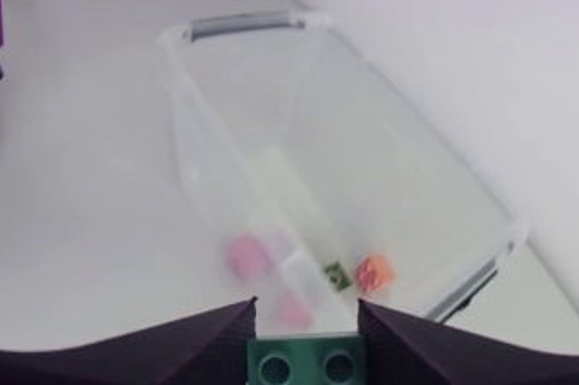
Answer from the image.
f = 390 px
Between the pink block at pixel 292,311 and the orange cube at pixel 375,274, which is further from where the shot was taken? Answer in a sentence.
The orange cube is deeper.

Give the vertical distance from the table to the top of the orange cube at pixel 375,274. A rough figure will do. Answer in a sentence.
Its top is 34 mm up.

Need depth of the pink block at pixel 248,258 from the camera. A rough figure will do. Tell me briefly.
Somewhere near 301 mm.

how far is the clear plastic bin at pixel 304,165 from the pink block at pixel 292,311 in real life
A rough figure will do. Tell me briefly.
About 217 mm, straight-line.

